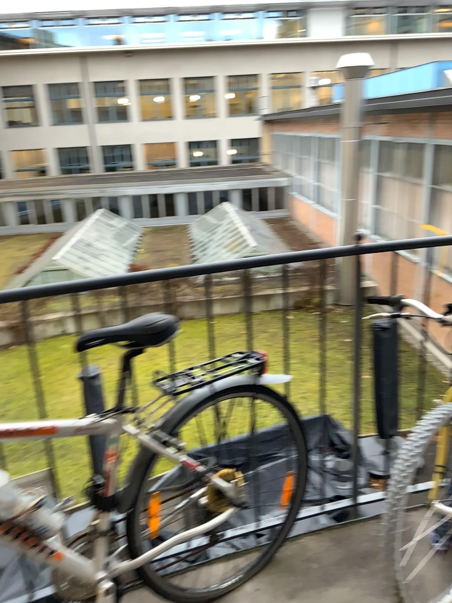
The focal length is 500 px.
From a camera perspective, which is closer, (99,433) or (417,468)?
(99,433)

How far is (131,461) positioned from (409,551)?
0.94m

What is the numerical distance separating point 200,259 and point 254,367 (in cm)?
37

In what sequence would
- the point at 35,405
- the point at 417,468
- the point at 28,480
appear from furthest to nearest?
the point at 417,468, the point at 28,480, the point at 35,405

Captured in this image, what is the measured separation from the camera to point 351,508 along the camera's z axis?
6.08 feet

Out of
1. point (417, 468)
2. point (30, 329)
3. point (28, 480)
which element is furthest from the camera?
point (417, 468)

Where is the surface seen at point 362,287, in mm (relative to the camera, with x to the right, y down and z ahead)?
(453, -25, 1650)

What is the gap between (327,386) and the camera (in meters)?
1.71

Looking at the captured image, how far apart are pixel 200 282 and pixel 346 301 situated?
50 cm

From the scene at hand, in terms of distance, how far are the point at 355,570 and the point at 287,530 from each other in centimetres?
25

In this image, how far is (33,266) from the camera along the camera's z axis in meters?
1.40

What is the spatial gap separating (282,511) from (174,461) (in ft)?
1.86

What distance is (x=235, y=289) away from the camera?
1.54 metres

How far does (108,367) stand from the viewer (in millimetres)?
1296

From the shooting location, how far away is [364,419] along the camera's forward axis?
1794mm

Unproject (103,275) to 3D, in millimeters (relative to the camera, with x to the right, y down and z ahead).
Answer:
(-331, -52, 1366)

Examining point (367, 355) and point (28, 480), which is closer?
point (28, 480)

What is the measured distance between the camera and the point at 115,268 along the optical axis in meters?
1.40

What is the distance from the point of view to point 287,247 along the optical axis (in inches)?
66.8

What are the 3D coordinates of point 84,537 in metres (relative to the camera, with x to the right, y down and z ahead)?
(-0.38, 0.65, 1.35)

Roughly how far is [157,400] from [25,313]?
1.40ft

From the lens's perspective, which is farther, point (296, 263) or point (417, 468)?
point (417, 468)

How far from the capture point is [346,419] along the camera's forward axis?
1.77m
